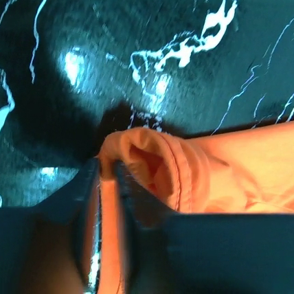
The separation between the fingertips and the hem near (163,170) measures 3 cm.
